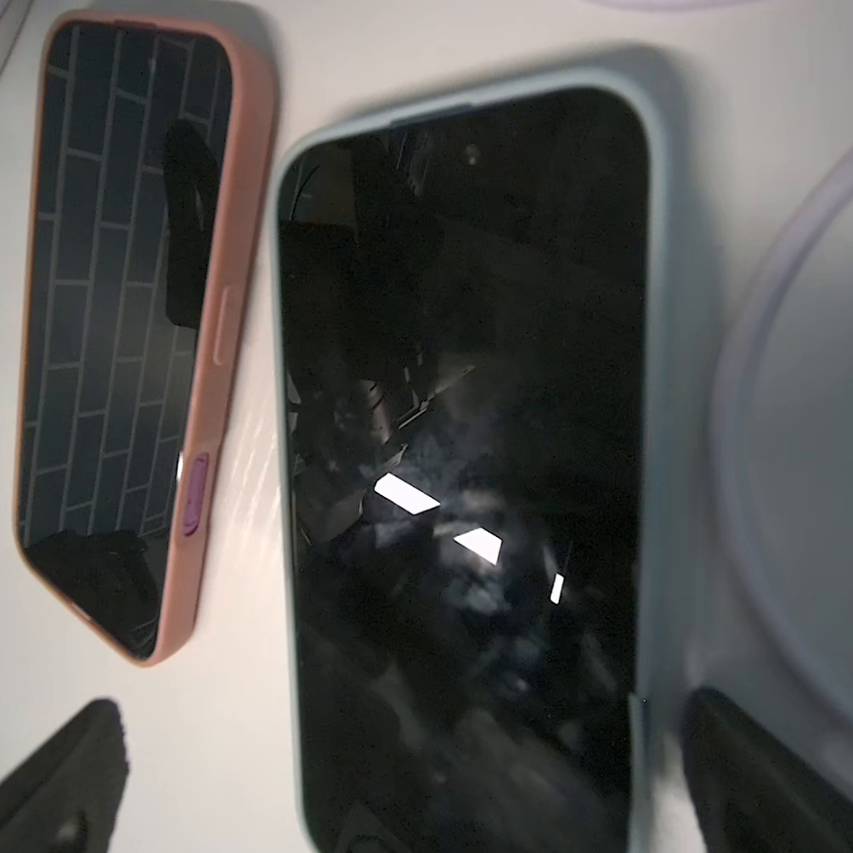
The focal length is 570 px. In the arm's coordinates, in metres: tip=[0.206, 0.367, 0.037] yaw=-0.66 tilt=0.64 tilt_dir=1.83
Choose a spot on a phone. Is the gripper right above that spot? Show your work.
Phone: at (156, 89)
Where the gripper would land: (426, 677)
Gap right in the picture ≈ -0.066 m
Gap up in the picture ≈ 0.108 m
Picture right, in the arm's axes = (cos(yaw), sin(yaw)) = (cos(-0.66), sin(-0.66)) = (0.790, -0.613)
Picture up, in the arm's axes = (-sin(yaw), cos(yaw)) = (0.613, 0.790)
Move = gap right × picture right + gap up × picture up = -0.066 × (0.790, -0.613) + 0.108 × (0.613, 0.790) = (0.014, 0.126) m
New position = tip + move = (0.206, 0.367) + (0.014, 0.126) = (0.220, 0.493) m
Length of the move = √(0.014² + 0.126²) = 0.127 m
Lined up (within 0.02 m)? 0.127 ≥ 0.02, so no
